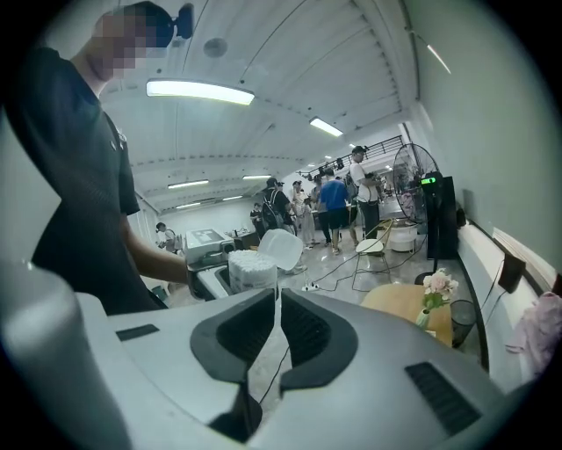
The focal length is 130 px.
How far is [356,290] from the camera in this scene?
4.403ft

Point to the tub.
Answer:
(281, 249)

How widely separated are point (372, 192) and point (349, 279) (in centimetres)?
131.6

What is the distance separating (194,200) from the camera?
199.72 inches

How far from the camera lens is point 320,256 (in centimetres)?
262.7

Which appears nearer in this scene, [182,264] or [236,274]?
[236,274]

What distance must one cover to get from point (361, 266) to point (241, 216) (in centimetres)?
467.0

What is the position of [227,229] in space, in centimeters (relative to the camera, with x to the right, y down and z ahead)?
(-207.9, 24.8, 519.6)

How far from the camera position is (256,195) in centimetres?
577.3

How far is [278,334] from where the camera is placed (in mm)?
1057

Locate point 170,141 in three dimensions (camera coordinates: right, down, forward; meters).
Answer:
(-2.052, -1.569, 1.857)

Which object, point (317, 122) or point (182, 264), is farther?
point (317, 122)

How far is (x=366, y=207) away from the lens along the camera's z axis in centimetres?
179.5

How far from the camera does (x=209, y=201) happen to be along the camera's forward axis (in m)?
5.26

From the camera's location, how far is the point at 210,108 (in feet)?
5.08

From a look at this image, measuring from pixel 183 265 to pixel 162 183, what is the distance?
15.186 ft

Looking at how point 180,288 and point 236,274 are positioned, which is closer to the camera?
point 236,274

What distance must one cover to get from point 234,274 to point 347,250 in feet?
9.05
